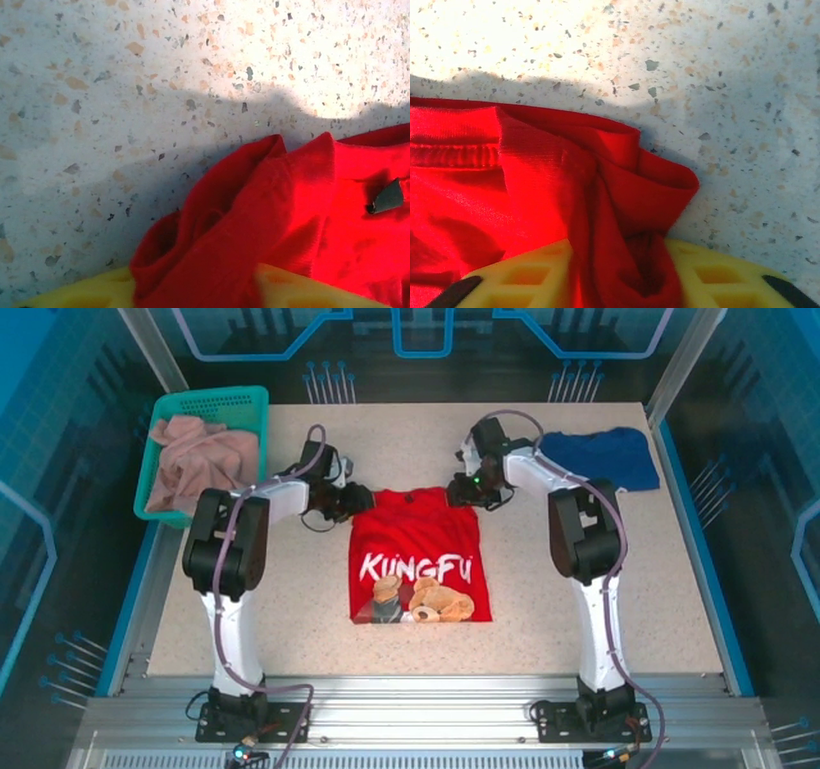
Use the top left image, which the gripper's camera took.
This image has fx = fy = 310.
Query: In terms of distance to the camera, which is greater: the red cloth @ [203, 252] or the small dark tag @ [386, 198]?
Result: the small dark tag
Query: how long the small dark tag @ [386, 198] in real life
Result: 1.7 cm
